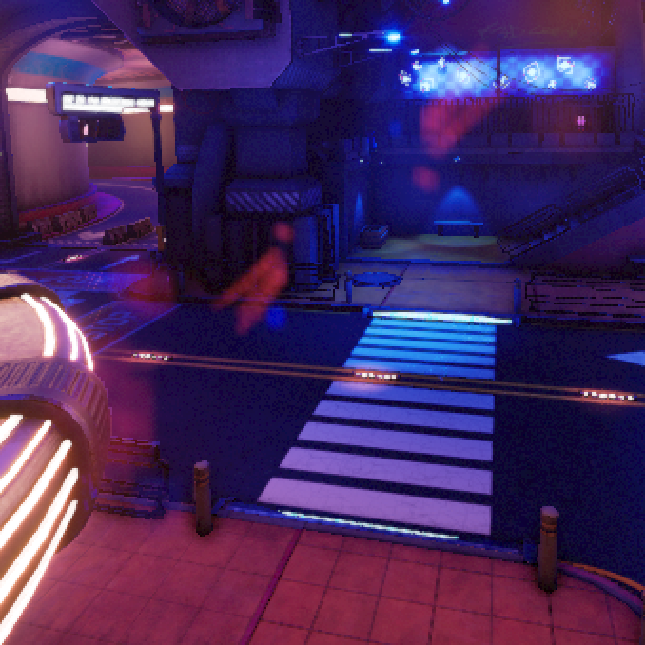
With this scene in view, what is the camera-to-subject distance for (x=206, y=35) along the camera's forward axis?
17117 mm

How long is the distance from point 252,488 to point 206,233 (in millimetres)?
12973

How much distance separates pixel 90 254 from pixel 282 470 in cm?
2241

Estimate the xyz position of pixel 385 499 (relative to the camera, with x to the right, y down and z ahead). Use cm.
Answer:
(107, 281, 1084)

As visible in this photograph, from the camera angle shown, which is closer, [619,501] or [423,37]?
[619,501]

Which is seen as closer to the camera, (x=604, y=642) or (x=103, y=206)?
(x=604, y=642)

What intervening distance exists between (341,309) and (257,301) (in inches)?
117

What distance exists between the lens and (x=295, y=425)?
13.3m

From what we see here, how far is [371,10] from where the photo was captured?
29044 mm

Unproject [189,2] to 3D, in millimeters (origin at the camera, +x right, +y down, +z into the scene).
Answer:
(-4026, -9636, 17009)

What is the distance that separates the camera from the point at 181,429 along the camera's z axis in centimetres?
1337

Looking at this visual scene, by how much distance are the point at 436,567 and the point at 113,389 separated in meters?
9.28

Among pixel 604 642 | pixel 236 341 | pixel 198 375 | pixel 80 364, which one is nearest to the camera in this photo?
pixel 80 364

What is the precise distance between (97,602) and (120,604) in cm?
31

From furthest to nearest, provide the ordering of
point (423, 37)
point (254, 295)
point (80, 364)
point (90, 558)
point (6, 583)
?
point (423, 37), point (254, 295), point (90, 558), point (80, 364), point (6, 583)

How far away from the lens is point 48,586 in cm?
903

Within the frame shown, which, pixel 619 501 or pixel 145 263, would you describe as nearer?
pixel 619 501

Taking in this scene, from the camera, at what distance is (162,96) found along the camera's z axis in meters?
65.6

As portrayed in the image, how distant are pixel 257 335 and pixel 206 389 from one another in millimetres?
3686

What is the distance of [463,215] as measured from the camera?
101 feet

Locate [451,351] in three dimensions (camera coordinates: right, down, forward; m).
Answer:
(3.55, 0.64, 16.92)

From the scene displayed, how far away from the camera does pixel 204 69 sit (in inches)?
718

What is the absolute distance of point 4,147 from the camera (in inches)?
1283
